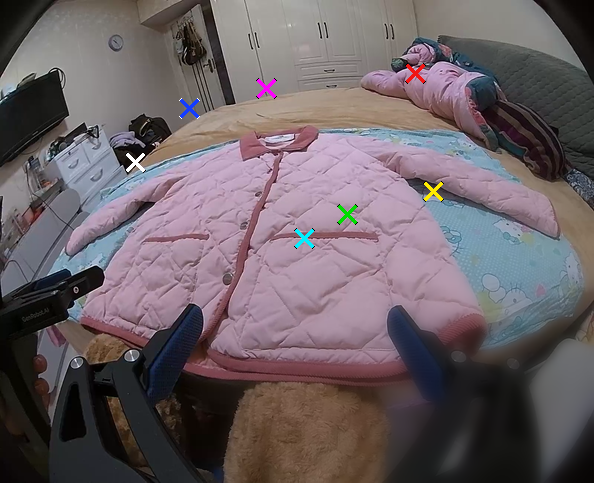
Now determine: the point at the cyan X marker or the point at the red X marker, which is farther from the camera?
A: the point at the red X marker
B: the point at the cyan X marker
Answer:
A
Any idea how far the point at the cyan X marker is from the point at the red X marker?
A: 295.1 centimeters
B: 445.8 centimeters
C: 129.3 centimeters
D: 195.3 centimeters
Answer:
C
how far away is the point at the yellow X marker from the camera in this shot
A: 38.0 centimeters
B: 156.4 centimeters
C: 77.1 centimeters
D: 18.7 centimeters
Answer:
A
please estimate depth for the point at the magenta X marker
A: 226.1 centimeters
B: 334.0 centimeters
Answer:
A
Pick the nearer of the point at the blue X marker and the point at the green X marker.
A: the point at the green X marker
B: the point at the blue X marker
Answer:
A
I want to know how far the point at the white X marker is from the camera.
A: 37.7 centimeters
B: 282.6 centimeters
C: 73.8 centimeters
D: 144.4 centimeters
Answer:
D
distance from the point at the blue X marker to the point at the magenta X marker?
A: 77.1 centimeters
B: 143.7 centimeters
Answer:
B
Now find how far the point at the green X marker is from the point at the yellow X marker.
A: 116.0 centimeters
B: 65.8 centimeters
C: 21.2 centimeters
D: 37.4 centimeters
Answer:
C
